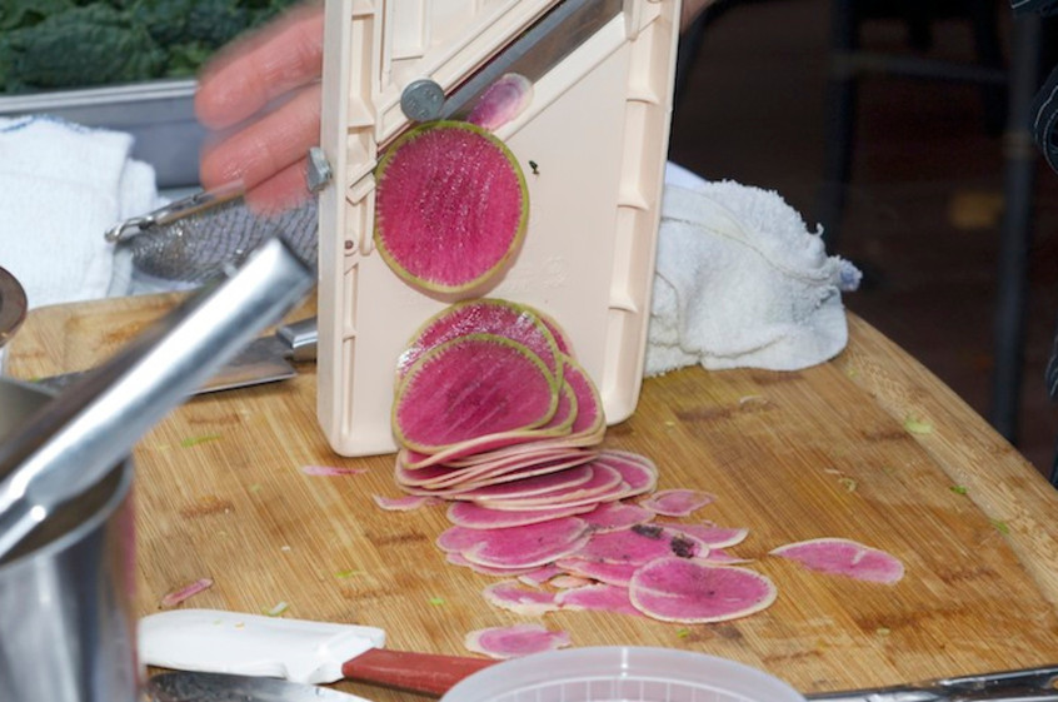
> Am I right that the radish slice at (449,207) is wider than 5 cm?
Yep
> Give me the depth of the white kitchen towel at (740,283). Use a full sentence.
In camera coordinates, the white kitchen towel at (740,283) has a depth of 114 cm.
